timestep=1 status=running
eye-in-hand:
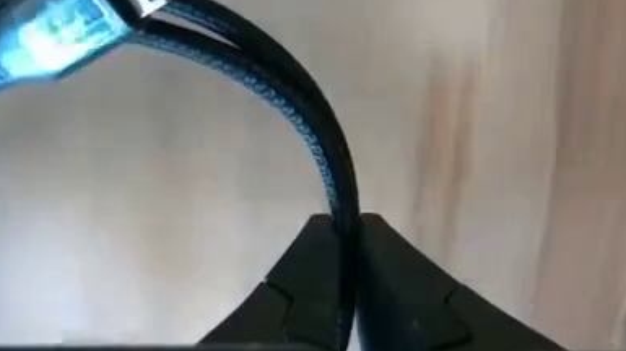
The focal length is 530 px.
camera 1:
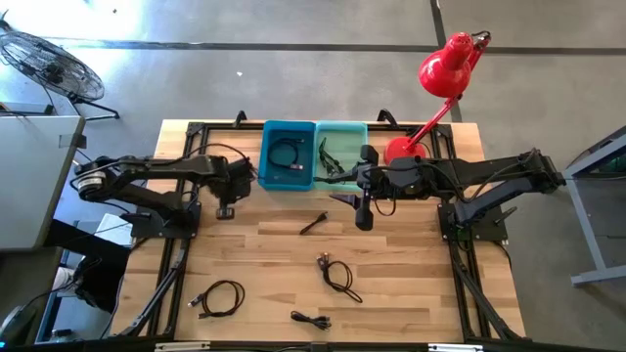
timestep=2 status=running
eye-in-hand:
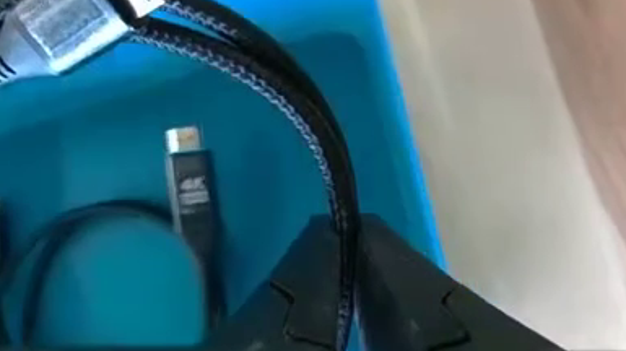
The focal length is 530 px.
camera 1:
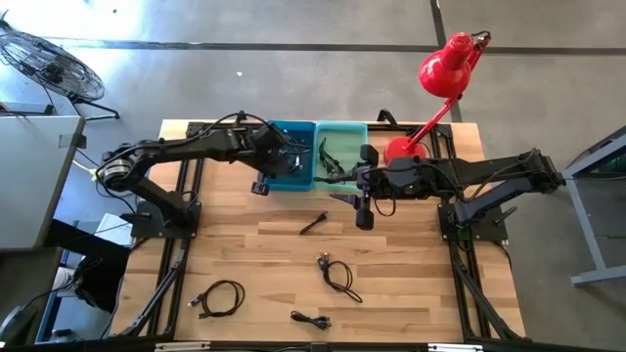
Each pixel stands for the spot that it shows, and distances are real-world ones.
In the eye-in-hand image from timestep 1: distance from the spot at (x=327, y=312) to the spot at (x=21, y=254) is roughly 4.1 inches
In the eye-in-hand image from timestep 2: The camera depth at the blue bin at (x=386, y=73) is 6.5 inches.
